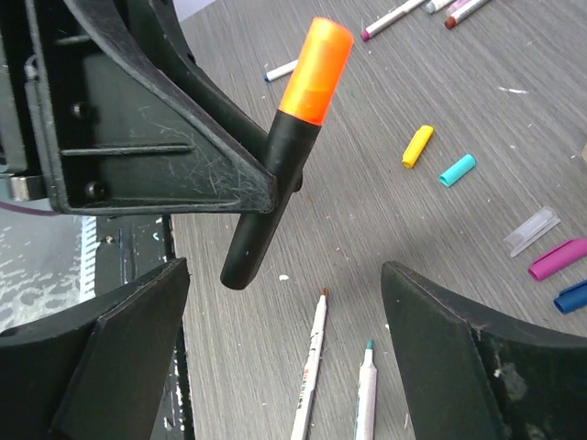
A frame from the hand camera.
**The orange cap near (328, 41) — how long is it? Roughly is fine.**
Approx. 3 centimeters.

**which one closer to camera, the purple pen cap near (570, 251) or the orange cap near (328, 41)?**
The orange cap.

